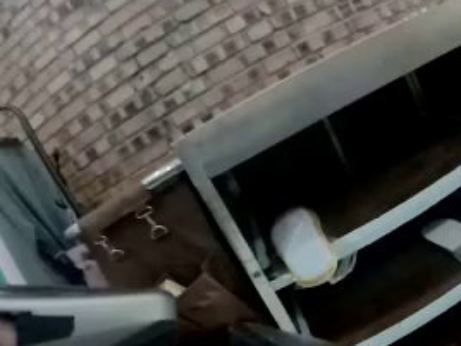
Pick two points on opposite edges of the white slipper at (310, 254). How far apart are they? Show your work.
True size ~ 18.1 cm
Opposite edges: (276, 220), (337, 281)
Size in pixels = sqrt((337 - 276)**2 + (281 - 220)**2) = 86 px
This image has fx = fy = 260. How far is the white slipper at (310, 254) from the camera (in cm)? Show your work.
Depth = focal length * true size / size in pixels = 260 * 18.1 / 86 = 54.7 cm
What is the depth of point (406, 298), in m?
0.572
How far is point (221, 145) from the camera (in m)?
0.417
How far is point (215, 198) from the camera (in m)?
0.438
